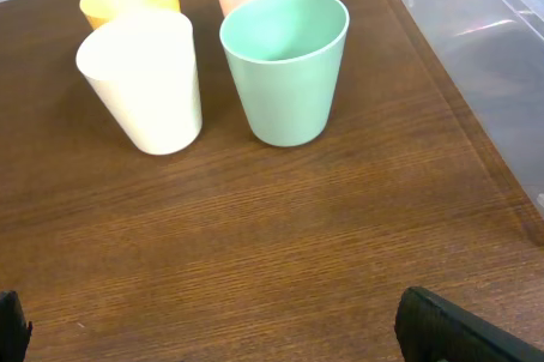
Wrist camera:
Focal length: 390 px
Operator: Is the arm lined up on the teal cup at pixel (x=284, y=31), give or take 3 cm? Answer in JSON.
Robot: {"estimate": false}
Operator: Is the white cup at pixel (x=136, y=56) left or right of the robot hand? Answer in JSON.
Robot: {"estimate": "left"}
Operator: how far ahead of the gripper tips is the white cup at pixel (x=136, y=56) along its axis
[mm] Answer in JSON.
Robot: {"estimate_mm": 218}
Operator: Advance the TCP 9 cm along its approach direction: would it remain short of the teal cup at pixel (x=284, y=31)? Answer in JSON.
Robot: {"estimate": true}
